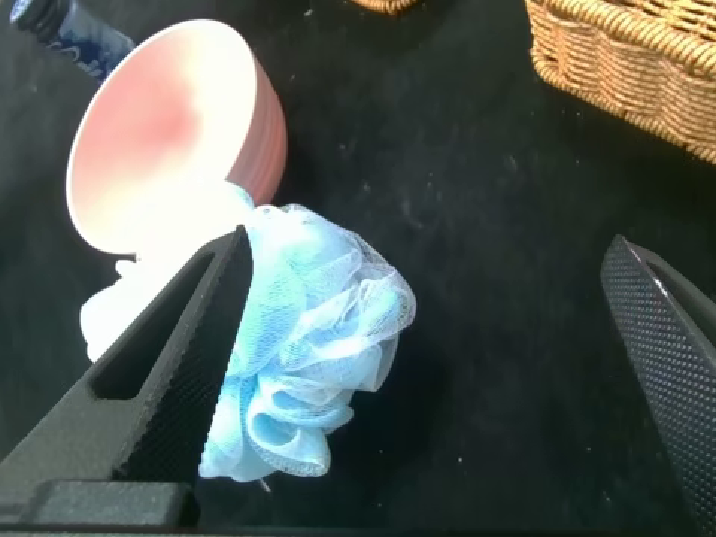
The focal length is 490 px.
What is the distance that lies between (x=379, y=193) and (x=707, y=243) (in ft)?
0.558

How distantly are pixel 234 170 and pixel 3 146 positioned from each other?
417 mm

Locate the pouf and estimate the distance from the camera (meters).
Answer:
(306, 351), 0.202 meters

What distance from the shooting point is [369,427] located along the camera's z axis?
10.01 inches

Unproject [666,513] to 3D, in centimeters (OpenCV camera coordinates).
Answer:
(12.3, 9.8, 18.2)

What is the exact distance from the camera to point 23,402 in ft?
1.297

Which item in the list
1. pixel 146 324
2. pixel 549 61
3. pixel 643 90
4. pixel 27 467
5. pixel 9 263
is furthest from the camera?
pixel 9 263

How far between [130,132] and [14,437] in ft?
0.838

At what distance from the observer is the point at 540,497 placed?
0.205 m

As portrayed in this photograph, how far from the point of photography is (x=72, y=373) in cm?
37.7

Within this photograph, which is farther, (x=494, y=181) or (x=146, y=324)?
(x=494, y=181)

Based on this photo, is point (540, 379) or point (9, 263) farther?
point (9, 263)

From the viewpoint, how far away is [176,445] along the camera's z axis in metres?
0.087

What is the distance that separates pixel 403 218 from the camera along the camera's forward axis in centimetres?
27.9

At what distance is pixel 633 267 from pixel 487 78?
20.5 centimetres

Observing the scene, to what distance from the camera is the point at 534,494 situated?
0.680 feet

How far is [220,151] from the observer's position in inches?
13.81

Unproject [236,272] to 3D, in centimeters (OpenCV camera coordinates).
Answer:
(-2.9, 0.1, 11.9)
